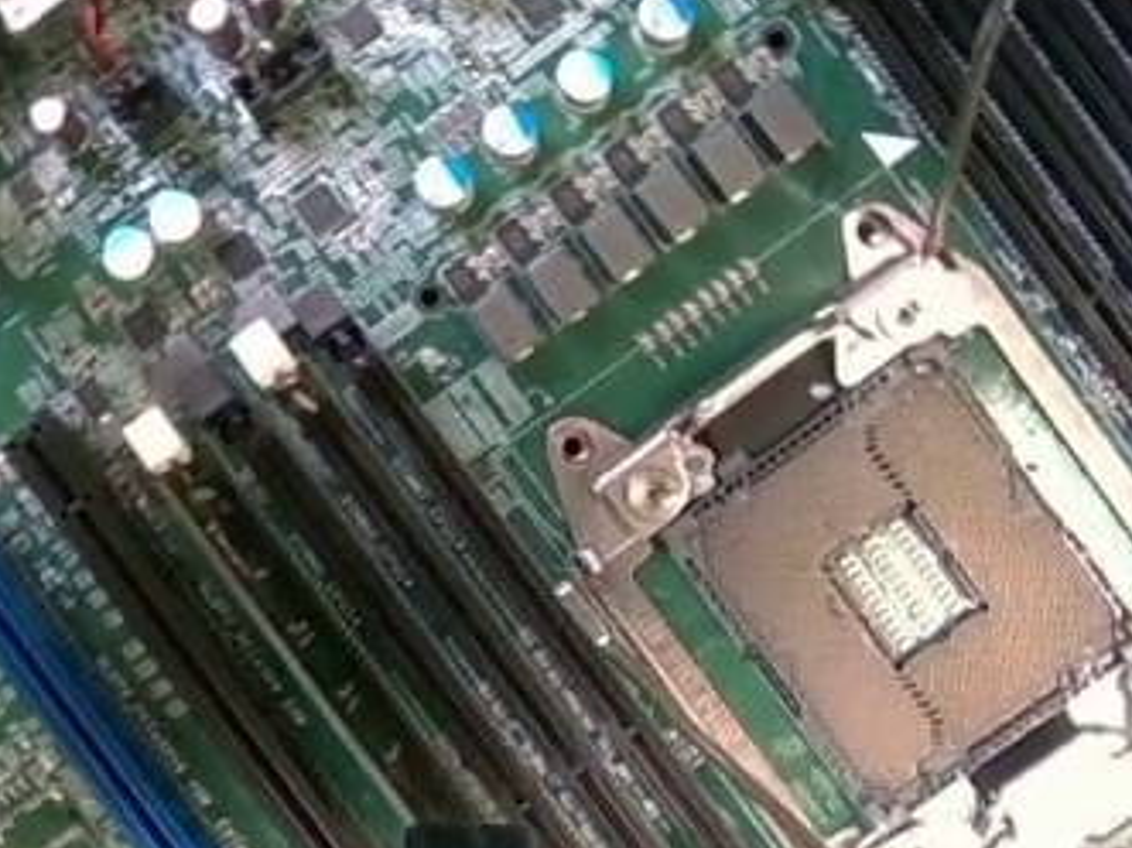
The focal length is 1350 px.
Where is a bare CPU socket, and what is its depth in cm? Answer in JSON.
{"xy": [918, 579], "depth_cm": 20.9}
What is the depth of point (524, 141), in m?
0.202
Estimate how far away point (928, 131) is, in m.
0.206
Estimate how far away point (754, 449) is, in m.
0.209
